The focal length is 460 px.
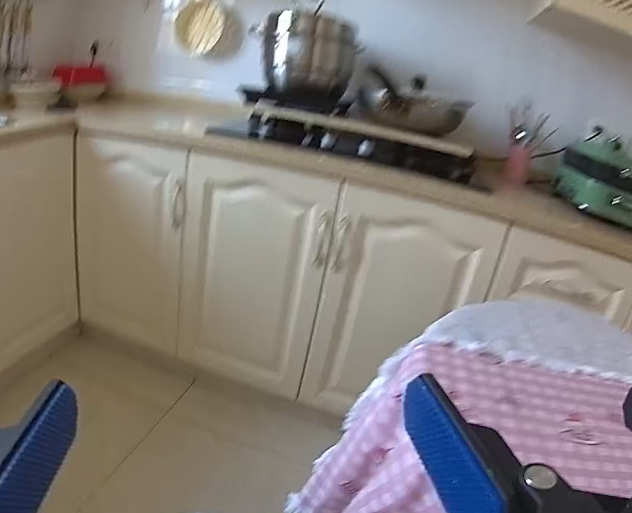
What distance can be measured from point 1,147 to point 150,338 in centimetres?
74.8

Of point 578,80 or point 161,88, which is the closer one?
point 578,80

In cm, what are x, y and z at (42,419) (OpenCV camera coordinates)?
(-6.4, 4.0, 9.1)

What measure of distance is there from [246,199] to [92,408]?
762 mm

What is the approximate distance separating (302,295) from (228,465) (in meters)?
0.499

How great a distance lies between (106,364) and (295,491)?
0.754m

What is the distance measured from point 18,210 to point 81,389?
0.585 metres

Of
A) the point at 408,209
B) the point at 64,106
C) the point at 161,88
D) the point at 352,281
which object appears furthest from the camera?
the point at 161,88

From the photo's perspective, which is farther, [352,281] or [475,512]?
[352,281]

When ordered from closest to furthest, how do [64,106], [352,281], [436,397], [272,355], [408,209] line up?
[436,397] < [408,209] < [352,281] < [272,355] < [64,106]

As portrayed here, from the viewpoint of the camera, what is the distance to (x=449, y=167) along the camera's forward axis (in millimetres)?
1238

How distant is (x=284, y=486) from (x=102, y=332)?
833 millimetres

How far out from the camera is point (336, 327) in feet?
3.874

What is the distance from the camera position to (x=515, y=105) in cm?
136.3

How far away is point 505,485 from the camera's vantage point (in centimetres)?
8.2

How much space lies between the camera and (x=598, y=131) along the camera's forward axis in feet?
4.171

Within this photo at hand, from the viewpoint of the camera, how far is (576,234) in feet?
3.061

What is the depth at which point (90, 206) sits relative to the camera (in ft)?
4.138

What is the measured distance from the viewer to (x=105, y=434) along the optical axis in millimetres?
1103

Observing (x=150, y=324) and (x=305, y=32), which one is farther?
(x=150, y=324)

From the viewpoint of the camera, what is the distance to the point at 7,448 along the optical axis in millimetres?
78

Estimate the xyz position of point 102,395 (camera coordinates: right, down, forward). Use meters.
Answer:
(-0.636, 0.428, 1.239)

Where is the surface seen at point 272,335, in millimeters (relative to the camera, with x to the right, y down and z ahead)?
(-118, 216, 1241)
